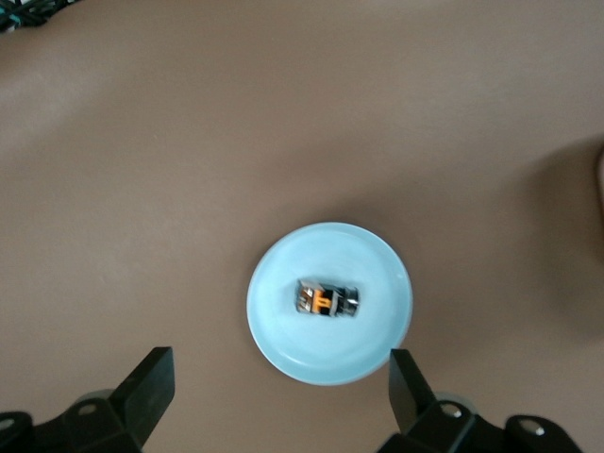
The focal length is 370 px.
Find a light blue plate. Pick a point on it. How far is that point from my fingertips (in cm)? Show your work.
Where the fingertips would meet: at (281, 368), depth ≈ 16.4 cm
Light blue plate: at (317, 349), depth ≈ 42.7 cm
Forward = object depth - fingertip depth = 42.7 - 16.4 = 26.3 cm
Right of the fingertips ≈ 2.5 cm
Down from the fingertips ≈ 7.7 cm
Distance = √(forward² + right² + down²) = √(26.3² + 2.5² + 7.7²) = 27.5 cm
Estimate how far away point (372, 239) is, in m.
0.414
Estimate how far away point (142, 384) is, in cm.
12.2
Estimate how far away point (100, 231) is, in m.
0.395
